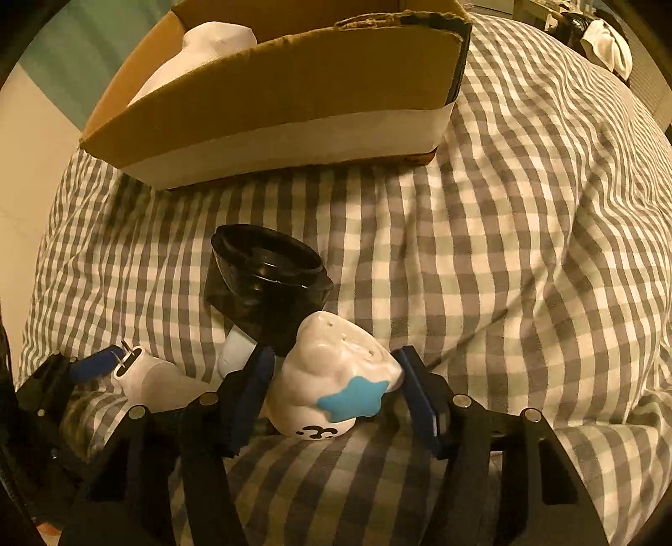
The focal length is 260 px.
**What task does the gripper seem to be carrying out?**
It seems to be picking up a small item from the fabric, perhaps to put it in the box.

**Distance of the point at 234,350 relative to pixel 316,321?**
6.4 centimeters

**Estimate how far from the lens the cardboard box at 293,92 is.**
8.6 centimeters

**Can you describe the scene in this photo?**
A black gripper is reaching over a surface covered in checked fabric, with a white, rounded object marked with a blue star between its fingers. A glossy black object and some pale items lie nearby. A cardboard container with something white inside sits at the back.

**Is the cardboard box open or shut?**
The cardboard box is open at the top.

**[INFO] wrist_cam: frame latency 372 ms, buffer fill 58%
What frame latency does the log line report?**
372 ms

